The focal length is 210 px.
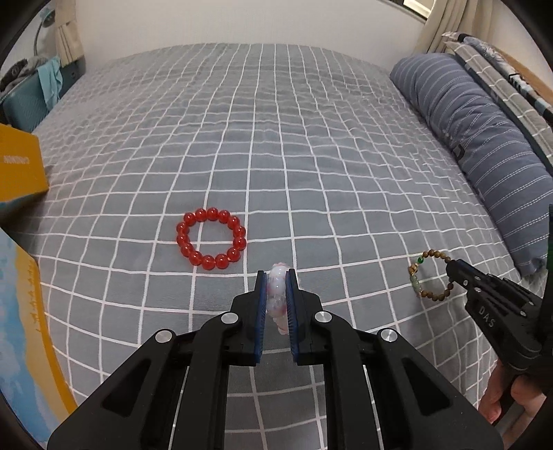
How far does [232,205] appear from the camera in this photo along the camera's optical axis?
0.798 feet

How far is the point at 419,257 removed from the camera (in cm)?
22.2

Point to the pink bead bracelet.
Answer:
[277, 294]

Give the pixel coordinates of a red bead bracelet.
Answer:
(211, 238)

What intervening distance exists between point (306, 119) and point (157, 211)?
0.334m

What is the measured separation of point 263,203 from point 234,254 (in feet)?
0.259

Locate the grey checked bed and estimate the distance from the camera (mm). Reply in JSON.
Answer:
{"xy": [277, 156], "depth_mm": 309}

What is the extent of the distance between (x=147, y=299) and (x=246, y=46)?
2.989 feet

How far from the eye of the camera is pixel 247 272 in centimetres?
19.8

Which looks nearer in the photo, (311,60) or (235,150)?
(235,150)

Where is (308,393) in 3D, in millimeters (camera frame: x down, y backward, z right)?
(140, -137, 28)

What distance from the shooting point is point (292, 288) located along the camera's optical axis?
9.9 centimetres

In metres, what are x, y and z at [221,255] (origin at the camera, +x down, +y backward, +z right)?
(0.027, -0.196, -0.051)

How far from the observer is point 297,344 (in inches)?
2.60

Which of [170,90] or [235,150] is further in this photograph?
[170,90]

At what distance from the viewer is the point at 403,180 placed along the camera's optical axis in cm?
32.3

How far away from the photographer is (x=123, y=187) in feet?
0.783

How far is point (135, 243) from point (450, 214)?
0.486m

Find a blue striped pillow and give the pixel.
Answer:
(484,152)

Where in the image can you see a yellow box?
(17, 170)

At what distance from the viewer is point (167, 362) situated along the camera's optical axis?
2.00 inches

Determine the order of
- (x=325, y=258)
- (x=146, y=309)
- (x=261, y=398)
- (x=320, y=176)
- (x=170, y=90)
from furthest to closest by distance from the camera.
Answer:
(x=170, y=90)
(x=320, y=176)
(x=325, y=258)
(x=146, y=309)
(x=261, y=398)
